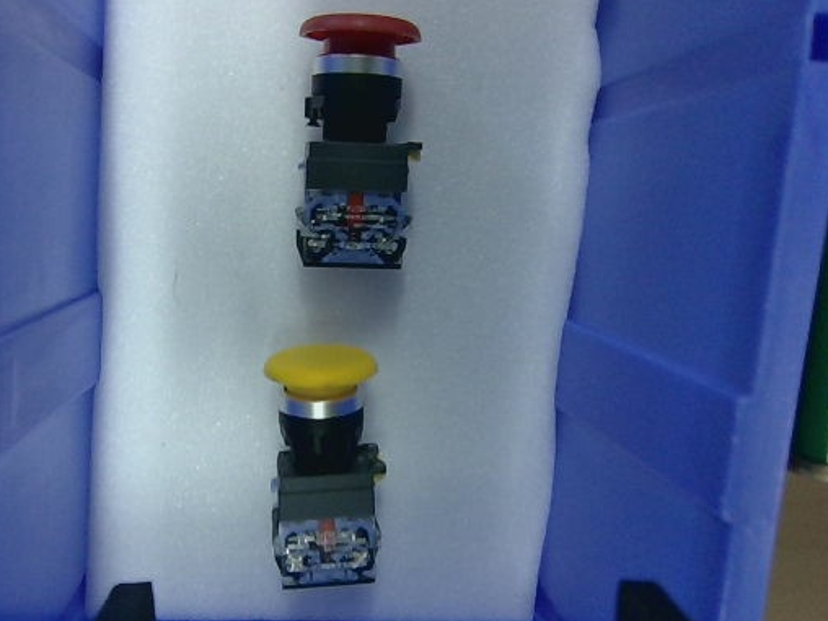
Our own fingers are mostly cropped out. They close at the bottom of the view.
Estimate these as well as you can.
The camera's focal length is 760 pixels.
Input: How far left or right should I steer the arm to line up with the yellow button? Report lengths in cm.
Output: left: 1.8 cm
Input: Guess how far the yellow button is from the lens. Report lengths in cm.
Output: about 24.9 cm
